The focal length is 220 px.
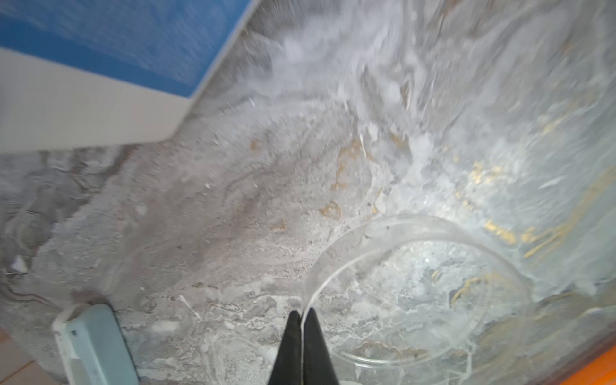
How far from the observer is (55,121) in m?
0.093

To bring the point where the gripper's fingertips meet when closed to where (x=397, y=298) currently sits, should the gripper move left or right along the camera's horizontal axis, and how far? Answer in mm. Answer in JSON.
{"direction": "right", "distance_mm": 76}

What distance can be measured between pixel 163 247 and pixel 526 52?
0.961ft

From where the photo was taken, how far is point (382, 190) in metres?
0.154

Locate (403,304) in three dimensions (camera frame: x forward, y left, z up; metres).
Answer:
(0.168, -0.080, -0.078)

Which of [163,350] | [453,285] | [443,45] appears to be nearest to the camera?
[443,45]

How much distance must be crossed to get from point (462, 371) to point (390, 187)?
15.1cm

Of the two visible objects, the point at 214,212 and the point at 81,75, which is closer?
the point at 81,75

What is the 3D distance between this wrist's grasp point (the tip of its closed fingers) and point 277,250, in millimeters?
87

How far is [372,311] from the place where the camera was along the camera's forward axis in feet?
0.569

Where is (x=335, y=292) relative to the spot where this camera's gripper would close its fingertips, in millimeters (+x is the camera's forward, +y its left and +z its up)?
(82, -28, -21)

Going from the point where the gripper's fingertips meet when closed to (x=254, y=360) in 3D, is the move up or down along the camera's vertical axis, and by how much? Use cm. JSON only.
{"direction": "down", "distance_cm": 9.2}

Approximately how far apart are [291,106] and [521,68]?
141mm

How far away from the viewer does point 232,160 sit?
0.169 meters

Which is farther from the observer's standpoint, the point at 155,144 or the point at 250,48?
the point at 155,144

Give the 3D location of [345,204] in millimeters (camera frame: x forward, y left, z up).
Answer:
(161, -33, -4)

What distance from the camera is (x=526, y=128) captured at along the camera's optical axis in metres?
0.133

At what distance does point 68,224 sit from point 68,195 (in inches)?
1.11

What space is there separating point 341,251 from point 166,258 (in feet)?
0.520

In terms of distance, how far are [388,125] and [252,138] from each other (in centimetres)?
9.8

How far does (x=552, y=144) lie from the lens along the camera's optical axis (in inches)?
5.19

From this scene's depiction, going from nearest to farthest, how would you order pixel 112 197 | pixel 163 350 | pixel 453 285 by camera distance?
pixel 453 285, pixel 112 197, pixel 163 350

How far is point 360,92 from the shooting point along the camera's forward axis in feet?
0.474

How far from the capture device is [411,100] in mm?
140

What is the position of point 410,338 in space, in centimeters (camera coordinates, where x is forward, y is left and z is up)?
(17.3, -8.8, -10.5)

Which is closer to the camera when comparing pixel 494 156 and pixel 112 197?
pixel 494 156

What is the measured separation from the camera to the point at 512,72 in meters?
0.129
